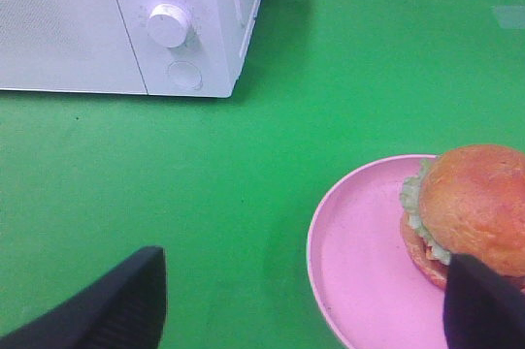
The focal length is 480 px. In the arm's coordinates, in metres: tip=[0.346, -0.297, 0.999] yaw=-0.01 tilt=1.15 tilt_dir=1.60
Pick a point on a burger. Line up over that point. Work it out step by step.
Burger: at (490, 210)
Where the gripper would land: below the picture
Error right in the picture ~ 0.104 m
Error up in the picture ~ 0.124 m
Picture right, in the arm's axes = (cos(yaw), sin(yaw)) = (cos(-0.01), sin(-0.01)) = (1.000, -0.010)
Picture up, in the arm's axes = (-sin(yaw), cos(yaw)) = (0.010, 1.000)
Move = error right * picture right + error up * picture up = 0.104 * (1.000, -0.010) + 0.124 * (0.010, 1.000) = (0.105, 0.123) m
Goal = tip + move = (0.346, -0.297) + (0.105, 0.123) = (0.451, -0.174) m
Length of the move = sqrt(0.105**2 + 0.123**2) = 0.162 m
Lined up before the move (within 0.02 m)? 0.162 >= 0.02, so no
